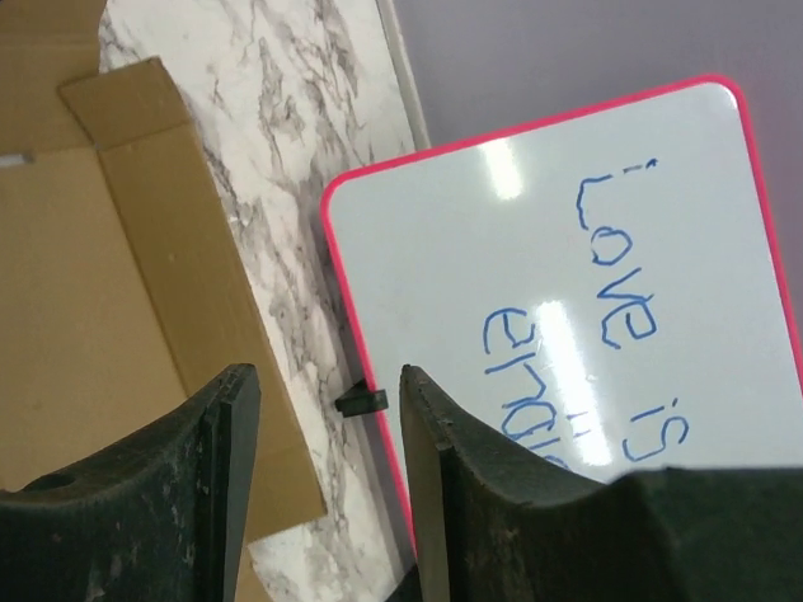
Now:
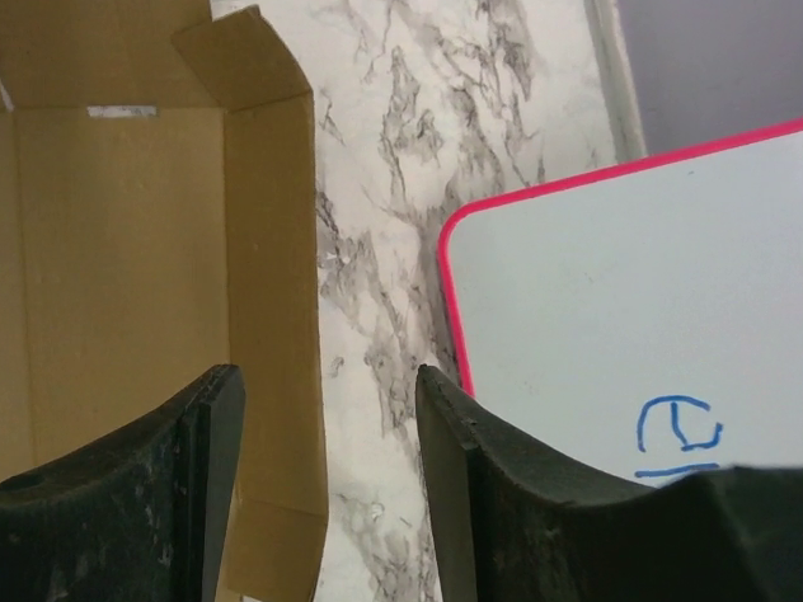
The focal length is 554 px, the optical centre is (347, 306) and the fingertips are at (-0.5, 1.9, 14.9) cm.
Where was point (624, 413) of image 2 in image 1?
[473, 327]
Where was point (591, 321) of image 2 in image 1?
[443, 262]
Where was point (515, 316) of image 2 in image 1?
[387, 264]
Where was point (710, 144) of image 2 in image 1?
[492, 133]
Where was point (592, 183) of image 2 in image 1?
[423, 160]
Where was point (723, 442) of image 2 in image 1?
[536, 336]
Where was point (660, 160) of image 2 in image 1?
[462, 144]
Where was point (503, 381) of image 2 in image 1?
[384, 317]
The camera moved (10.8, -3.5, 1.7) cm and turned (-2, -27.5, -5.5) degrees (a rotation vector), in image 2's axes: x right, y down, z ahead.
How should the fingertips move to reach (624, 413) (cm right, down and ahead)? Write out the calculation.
Same point in image 1: (473, 327)
Lens distortion: small
With the camera's turn undone = (473, 327) rotated by (2, 27.5, 5.5) degrees = (813, 341)
Shift in x = 813 - 624 = 189 px
Pixels from centre = 813 - 347 = 466 px
Depth = (focal length * move right - pixels from centre * move ahead) / shift = (554 * 10.8 - 466 * 1.7) / 189 = (5983.2 - 792.2) / 189 = 5191 / 189 = 27.5 cm
Right of the camera ~ 13.9 cm
Down from the camera ~ 5.3 cm
From the fingertips = (right, down, depth) - fingertips = (13.9, 5.3, 27.5) - (-0.5, 1.9, 14.9) = (14.4, 3.4, 12.6) cm
Between the fingers? no
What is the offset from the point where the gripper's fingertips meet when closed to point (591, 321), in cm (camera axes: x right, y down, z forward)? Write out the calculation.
Same point in image 1: (443, 262)
Lens distortion: small
With the camera's turn undone = (443, 262) rotated by (2, 27.5, 5.5) degrees = (777, 256)
Shift in x = 777 - 591 = 186 px
Pixels from centre = 777 - 347 = 430 px
Depth = (focal length * move right - pixels from centre * move ahead) / shift = (554 * 10.8 - 430 * 1.7) / 186 = (5983.2 - 731) / 186 = 5252.2 / 186 = 28.2 cm
Right of the camera = (x - centre x) * depth / focal length = (591 - 347) * 28.2 / 554 = 12.4 cm
Down from the camera = (y - centre y) * depth / focal length = (321 - 306) * 28.2 / 554 = 0.8 cm
From the fingertips = (right, down, depth) - fingertips = (12.4, 0.8, 28.2) - (-0.5, 1.9, 14.9) = (12.9, -1.1, 13.3) cm
Between the fingers? no
